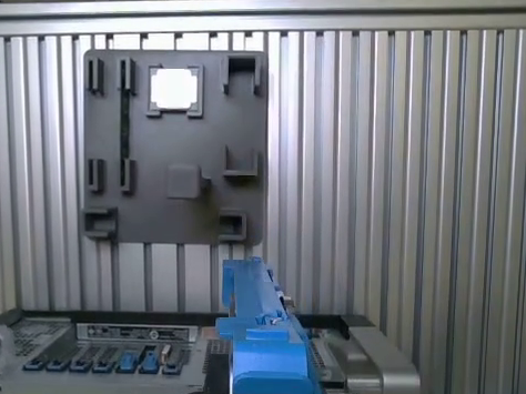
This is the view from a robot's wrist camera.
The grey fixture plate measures 8.1 in across.
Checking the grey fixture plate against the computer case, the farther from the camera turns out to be the computer case.
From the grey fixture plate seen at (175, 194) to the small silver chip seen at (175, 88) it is 6.8 in.
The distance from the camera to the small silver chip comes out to 18.9 in.
